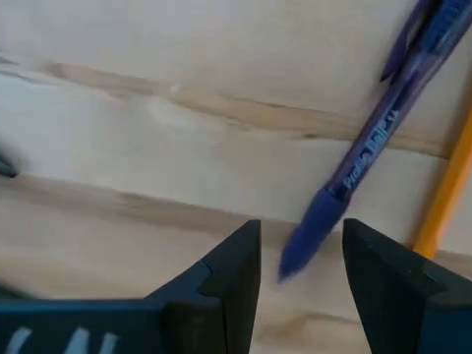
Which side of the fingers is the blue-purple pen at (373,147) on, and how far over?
0.020m to the right.
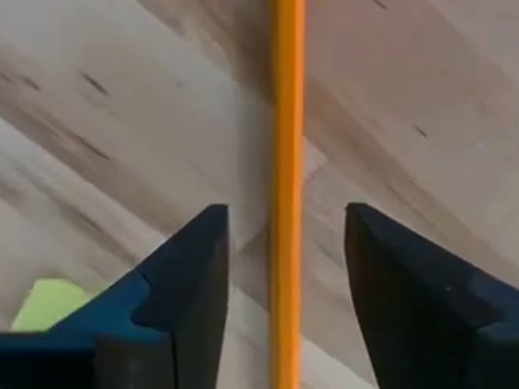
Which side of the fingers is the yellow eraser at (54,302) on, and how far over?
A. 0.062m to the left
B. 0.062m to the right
A
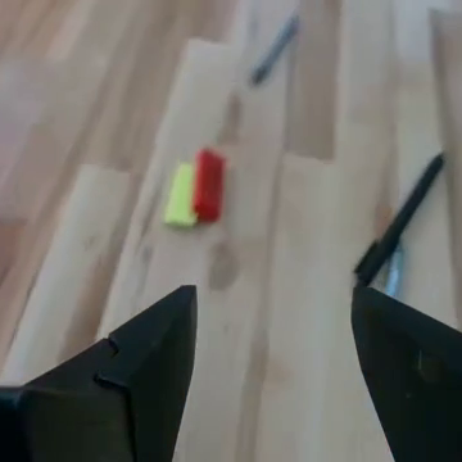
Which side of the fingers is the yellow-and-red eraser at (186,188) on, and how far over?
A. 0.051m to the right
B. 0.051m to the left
B
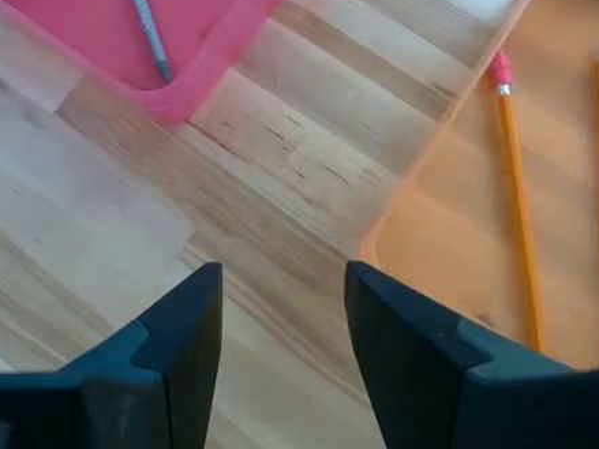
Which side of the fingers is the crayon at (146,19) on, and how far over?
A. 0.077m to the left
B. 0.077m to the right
A
